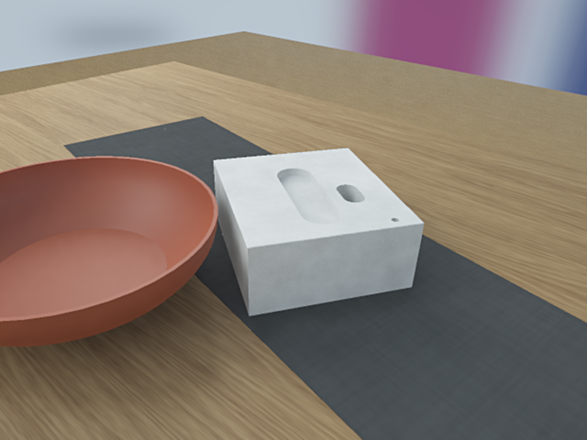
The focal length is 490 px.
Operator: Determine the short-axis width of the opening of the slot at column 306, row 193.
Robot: 0.032 m
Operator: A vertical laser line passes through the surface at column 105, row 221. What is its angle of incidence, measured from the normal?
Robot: 31 deg
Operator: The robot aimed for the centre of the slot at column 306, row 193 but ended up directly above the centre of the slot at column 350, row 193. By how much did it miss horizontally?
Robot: 0.037 m
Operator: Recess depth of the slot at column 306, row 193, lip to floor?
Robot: 0.008 m
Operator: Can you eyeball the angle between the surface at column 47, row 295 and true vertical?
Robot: 90 deg
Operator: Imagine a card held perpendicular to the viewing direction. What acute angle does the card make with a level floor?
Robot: 59 deg
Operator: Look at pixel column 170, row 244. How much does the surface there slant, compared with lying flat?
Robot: 31 deg
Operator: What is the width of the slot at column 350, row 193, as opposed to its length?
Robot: 0.019 m
